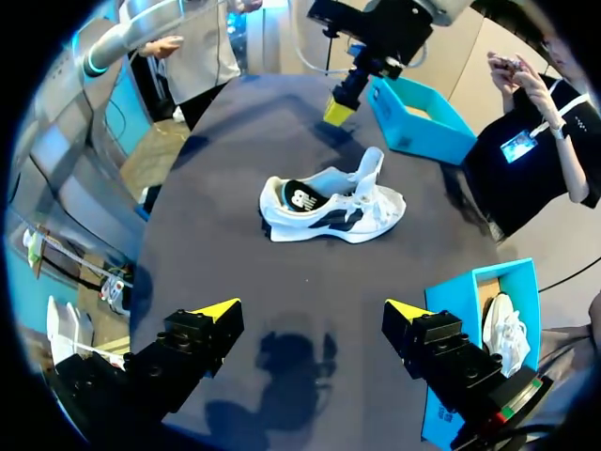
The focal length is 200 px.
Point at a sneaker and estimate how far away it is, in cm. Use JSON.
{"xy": [329, 211], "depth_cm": 31.3}
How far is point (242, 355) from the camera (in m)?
0.278
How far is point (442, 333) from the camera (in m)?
0.060
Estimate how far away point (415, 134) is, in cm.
46.5
